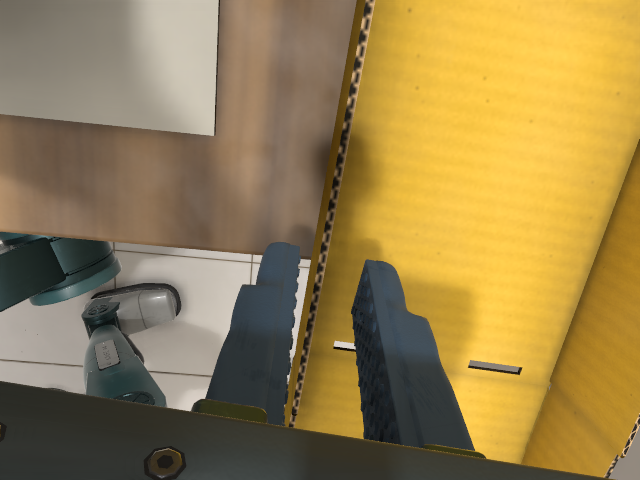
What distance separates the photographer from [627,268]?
0.665 ft

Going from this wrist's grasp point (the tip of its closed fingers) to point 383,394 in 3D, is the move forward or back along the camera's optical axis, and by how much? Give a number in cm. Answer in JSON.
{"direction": "back", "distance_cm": 5.6}

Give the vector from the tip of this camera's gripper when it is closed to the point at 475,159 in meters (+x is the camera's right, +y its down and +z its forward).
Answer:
(0.067, -0.048, 0.054)

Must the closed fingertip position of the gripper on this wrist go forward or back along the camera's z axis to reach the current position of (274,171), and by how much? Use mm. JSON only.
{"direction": "forward", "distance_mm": 57}

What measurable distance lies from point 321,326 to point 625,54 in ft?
0.583

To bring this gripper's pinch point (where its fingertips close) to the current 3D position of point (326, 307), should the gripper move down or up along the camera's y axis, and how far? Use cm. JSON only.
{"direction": "down", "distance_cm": 2.0}

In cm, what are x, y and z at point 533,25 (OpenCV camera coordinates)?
(8.7, -8.7, 19.0)

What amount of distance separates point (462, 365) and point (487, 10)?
0.165m

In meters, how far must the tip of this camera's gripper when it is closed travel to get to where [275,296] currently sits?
0.039

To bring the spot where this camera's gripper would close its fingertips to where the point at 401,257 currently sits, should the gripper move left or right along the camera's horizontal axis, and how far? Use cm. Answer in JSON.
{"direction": "right", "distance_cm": 3.6}

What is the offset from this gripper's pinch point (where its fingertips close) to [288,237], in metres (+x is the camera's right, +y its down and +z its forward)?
(-0.017, -0.014, 0.067)

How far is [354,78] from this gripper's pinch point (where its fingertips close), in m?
0.064

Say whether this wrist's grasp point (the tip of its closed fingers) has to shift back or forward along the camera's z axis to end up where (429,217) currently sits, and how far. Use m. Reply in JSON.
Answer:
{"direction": "forward", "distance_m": 0.062}

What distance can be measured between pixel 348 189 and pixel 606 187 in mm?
117

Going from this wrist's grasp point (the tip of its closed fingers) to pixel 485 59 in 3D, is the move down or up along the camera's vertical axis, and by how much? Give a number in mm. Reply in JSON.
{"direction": "up", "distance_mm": 87}

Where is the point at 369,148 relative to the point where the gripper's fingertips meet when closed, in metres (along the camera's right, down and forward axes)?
(0.019, -0.052, 0.052)

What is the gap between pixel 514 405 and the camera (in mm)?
247

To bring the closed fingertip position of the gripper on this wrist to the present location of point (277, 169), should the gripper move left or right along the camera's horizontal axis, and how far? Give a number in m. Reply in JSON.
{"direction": "left", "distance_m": 0.021}

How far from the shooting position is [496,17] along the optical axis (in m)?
0.189

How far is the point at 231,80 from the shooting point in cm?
19.7
